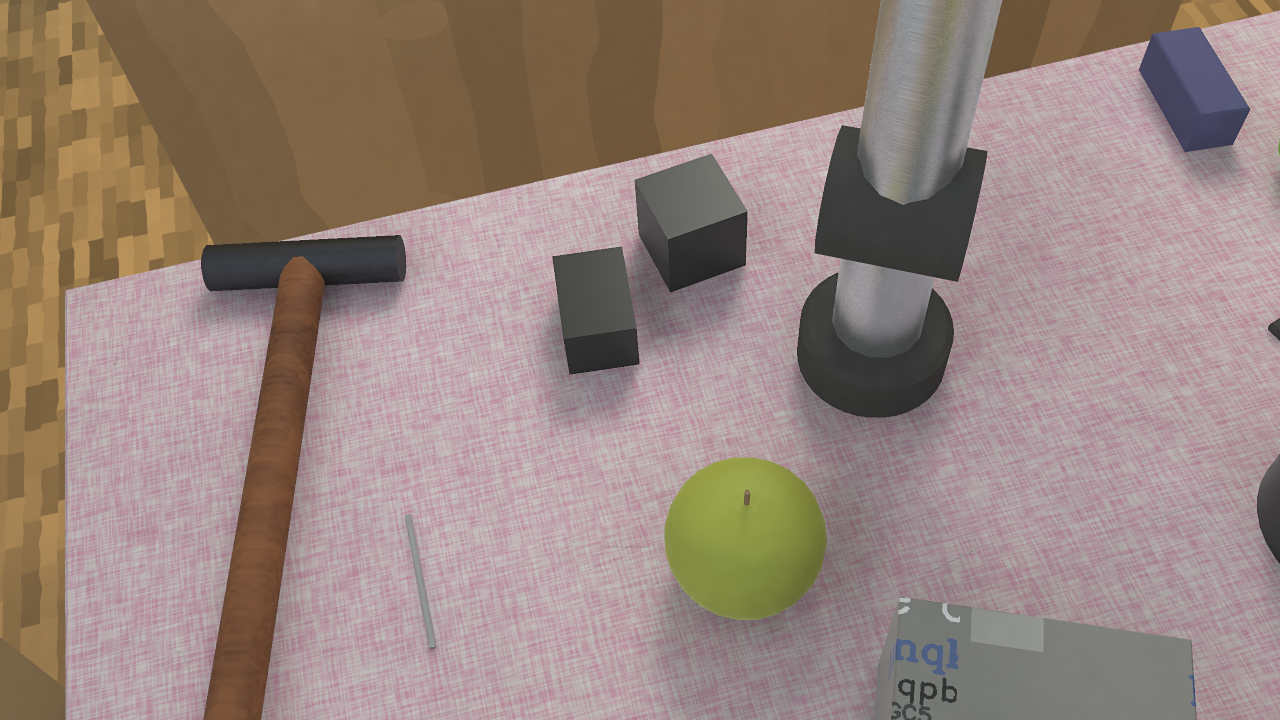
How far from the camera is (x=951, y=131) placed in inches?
19.81

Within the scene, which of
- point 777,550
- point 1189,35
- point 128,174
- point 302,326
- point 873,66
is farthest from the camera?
point 128,174

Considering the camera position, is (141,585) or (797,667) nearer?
(797,667)

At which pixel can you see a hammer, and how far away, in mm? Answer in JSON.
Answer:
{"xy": [276, 438], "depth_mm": 624}

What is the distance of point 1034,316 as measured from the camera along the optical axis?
674mm

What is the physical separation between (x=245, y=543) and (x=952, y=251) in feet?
1.169

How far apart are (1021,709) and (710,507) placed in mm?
152

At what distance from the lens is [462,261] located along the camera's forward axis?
71.5 cm

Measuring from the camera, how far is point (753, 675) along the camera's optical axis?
568 millimetres

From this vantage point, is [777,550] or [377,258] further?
[377,258]

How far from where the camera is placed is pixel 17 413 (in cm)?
139.7

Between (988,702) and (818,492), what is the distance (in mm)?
164

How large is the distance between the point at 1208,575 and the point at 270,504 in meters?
0.453

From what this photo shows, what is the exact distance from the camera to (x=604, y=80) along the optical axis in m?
1.171

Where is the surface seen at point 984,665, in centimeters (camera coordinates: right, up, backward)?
(13.6, -12.0, -48.5)

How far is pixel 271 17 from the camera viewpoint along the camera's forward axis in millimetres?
1019

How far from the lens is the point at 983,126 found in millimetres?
755

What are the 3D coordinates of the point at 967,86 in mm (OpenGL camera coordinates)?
(130, 109, -489)
